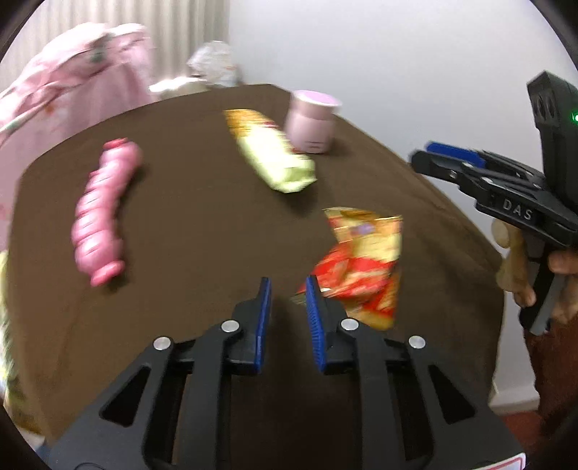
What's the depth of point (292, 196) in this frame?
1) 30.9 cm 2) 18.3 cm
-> 2)
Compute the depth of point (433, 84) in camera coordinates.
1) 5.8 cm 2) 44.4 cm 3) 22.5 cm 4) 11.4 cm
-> 2)
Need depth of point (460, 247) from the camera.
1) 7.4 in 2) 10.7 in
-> 1)
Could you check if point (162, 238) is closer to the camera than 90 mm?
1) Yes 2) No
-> 2)
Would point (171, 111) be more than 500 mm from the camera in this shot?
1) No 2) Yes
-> 1)
